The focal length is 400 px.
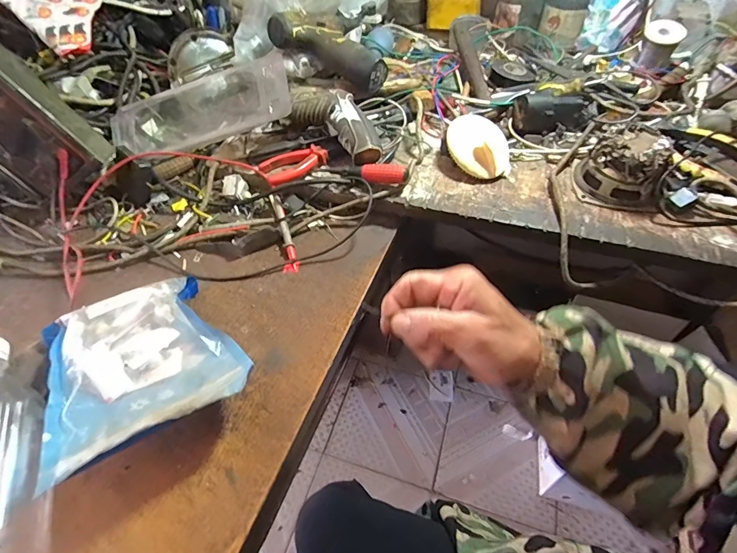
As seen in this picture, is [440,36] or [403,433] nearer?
[440,36]

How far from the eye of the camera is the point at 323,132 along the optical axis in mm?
580

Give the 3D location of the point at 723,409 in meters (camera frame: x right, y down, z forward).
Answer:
(0.285, 0.107, 0.321)

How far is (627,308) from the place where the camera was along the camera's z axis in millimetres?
1039

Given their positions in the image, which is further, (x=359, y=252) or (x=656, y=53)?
(x=656, y=53)

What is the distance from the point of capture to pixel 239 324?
0.42m

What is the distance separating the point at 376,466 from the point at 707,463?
910 millimetres

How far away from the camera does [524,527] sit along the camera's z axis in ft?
3.25

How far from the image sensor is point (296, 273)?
0.47 meters

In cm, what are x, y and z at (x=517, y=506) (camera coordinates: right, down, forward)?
(38.1, 58.7, 101.9)

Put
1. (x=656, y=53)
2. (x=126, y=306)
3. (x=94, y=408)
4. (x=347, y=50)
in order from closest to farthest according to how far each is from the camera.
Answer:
1. (x=94, y=408)
2. (x=126, y=306)
3. (x=347, y=50)
4. (x=656, y=53)

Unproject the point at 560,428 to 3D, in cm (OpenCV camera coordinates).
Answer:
(14.7, 11.7, 30.7)

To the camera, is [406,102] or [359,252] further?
[406,102]

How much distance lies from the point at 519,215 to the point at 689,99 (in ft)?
1.20

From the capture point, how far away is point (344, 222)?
525mm

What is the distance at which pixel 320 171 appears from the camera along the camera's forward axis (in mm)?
535

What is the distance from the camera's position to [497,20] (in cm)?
81.2

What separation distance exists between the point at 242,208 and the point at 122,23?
0.45 metres

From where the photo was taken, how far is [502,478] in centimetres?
105.7

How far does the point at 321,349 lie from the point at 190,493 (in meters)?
0.16

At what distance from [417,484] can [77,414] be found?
36.75 inches

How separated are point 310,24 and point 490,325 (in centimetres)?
58.8

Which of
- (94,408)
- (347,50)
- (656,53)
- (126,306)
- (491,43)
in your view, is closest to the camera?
(94,408)
